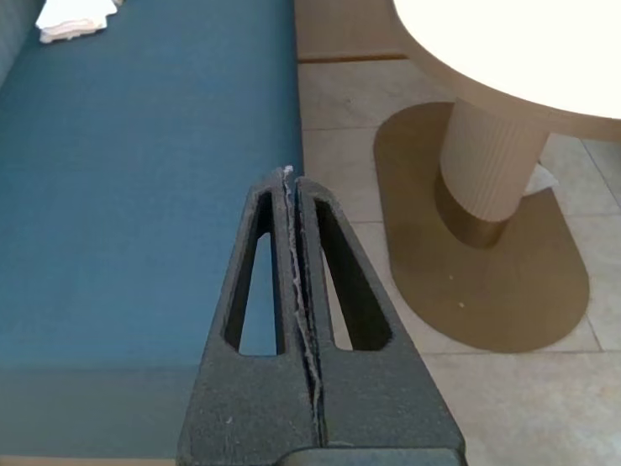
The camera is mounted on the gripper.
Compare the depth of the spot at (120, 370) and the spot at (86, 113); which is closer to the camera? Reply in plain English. The spot at (120, 370) is the nearer one.
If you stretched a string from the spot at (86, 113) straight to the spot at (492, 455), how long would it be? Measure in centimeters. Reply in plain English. Somewhere around 86.3 cm.
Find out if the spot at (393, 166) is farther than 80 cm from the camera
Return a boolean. True
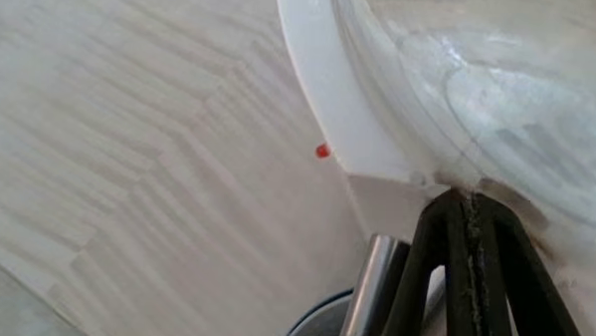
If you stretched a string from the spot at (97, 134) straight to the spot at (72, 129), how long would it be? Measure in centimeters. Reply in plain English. Somewhere around 1.6 cm.
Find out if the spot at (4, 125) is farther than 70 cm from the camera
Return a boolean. False
